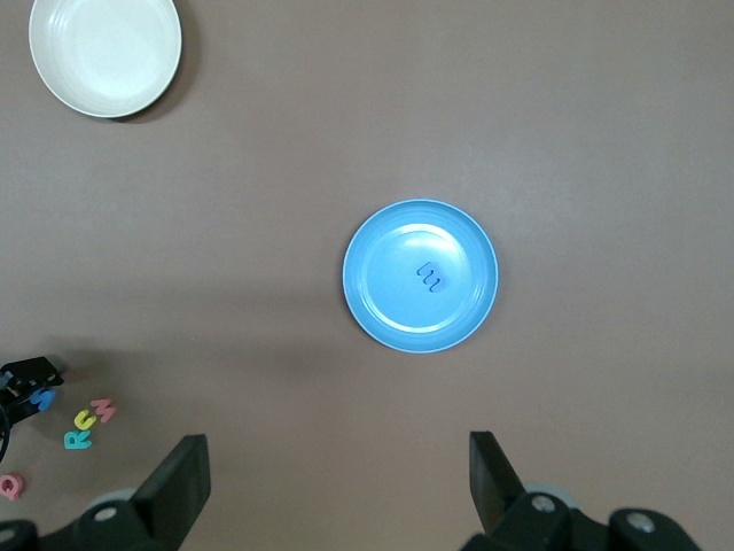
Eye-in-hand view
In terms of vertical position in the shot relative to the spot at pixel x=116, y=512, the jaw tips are further up.
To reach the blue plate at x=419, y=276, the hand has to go right.
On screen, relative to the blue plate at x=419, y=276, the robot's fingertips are lower.
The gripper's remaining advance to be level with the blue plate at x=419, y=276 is 42.5 cm.
